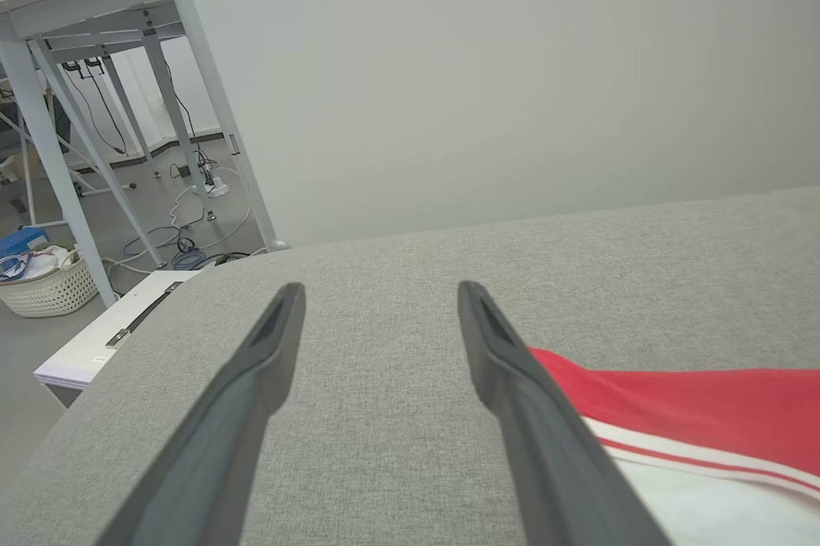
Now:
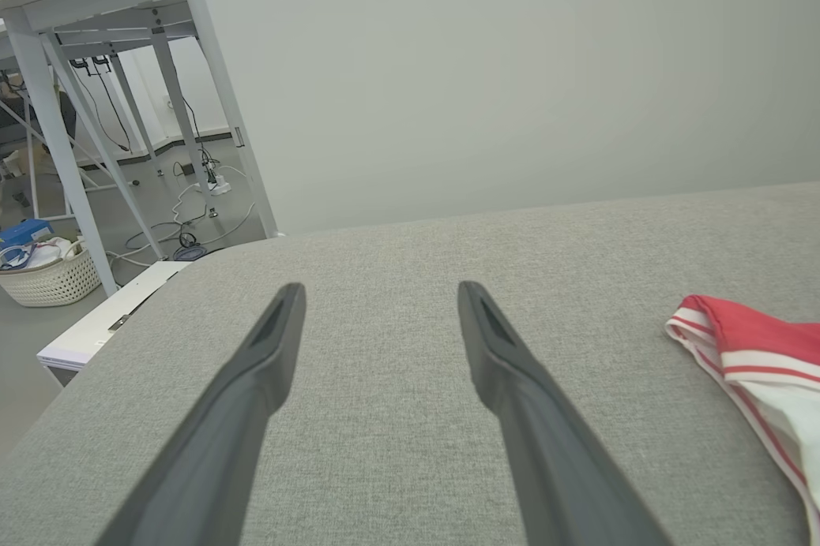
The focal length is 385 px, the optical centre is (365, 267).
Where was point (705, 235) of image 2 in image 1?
[727, 251]
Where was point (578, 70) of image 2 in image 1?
[585, 70]
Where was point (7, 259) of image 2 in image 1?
[3, 270]
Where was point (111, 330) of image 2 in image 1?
[110, 347]
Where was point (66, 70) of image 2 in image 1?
[56, 75]
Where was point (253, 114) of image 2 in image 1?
[248, 121]
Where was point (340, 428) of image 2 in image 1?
[347, 481]
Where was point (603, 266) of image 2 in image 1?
[621, 288]
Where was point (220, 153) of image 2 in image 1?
[216, 153]
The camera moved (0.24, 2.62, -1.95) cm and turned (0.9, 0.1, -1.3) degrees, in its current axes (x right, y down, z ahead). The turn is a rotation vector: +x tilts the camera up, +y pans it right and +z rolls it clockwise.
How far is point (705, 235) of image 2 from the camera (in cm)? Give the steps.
In image 1: (727, 251)
Lens distortion: too large to triangulate
Depth by eye ≈ 33.0 cm
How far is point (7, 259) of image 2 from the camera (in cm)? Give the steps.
In image 1: (3, 270)
Lens distortion: too large to triangulate
Depth by eye ≈ 127.4 cm
